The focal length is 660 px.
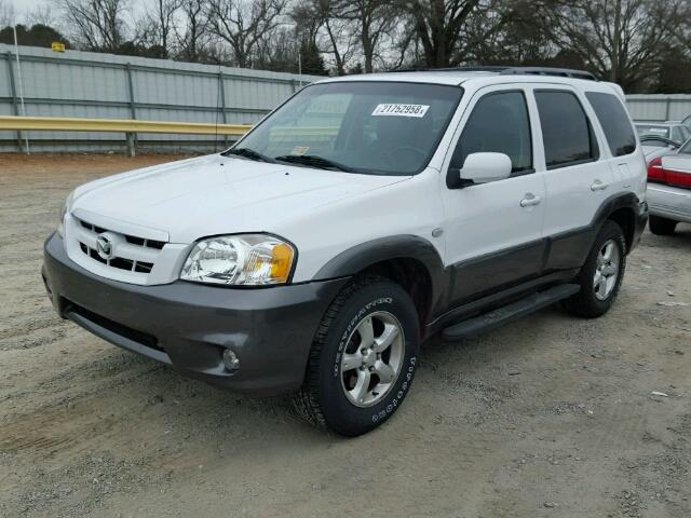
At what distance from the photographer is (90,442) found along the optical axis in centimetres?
320

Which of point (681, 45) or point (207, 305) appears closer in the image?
point (207, 305)

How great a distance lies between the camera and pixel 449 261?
3.65m

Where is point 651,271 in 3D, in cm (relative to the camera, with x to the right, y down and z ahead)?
(328, 13, 706)

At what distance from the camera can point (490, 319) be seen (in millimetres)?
4090

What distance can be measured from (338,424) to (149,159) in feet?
50.8

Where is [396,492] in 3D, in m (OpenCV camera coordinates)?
(0.23, 1.03, 2.91)

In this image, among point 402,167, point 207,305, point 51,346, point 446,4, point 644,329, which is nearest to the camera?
point 207,305

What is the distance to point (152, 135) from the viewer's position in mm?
18797

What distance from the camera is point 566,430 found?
3506 mm

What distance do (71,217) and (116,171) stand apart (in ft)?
38.3

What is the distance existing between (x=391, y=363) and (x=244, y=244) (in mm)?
1100

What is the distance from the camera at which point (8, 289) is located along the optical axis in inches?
214

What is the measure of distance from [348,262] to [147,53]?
1876 inches

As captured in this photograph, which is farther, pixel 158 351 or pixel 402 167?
pixel 402 167

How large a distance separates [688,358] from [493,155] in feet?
7.31

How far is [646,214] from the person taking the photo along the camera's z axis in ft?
18.7

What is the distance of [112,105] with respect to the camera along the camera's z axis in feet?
59.2

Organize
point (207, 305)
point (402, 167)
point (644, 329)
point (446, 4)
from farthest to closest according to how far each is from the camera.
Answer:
1. point (446, 4)
2. point (644, 329)
3. point (402, 167)
4. point (207, 305)

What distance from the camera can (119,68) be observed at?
18062mm

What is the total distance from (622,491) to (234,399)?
2.04 metres

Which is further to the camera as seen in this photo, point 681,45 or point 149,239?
point 681,45

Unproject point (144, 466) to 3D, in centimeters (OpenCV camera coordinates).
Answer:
(-93, 96, 304)
